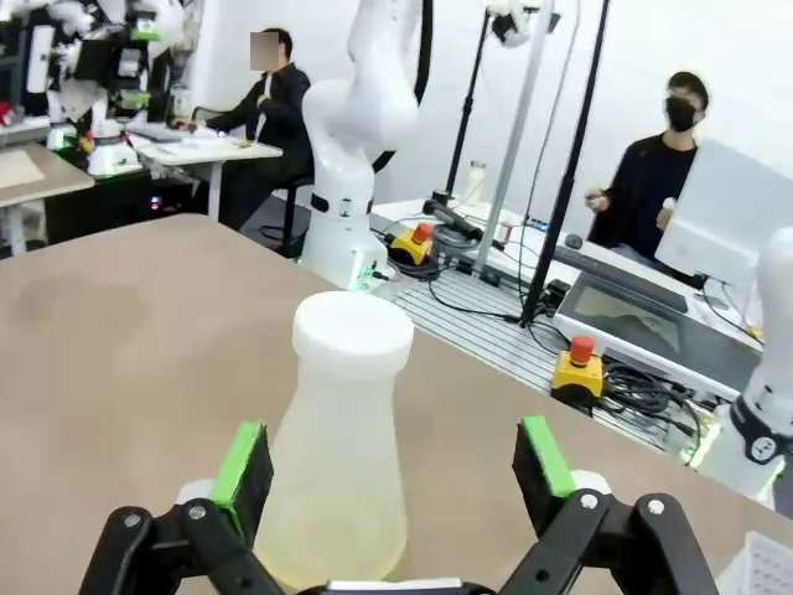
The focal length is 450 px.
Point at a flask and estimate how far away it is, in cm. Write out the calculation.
Position in the image: (335, 521)
Endpoints: (278, 432), (396, 453)
Apparent size = √((396 − 278)² + (453 − 432)²) = 120 px
Actual size ≈ 5.8 cm
Depth = focal length × actual size ÷ apparent size = 450 × 5.8 ÷ 120 = 21.8 cm
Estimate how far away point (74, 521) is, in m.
0.220
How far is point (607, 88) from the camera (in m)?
2.094
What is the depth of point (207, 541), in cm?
8.7
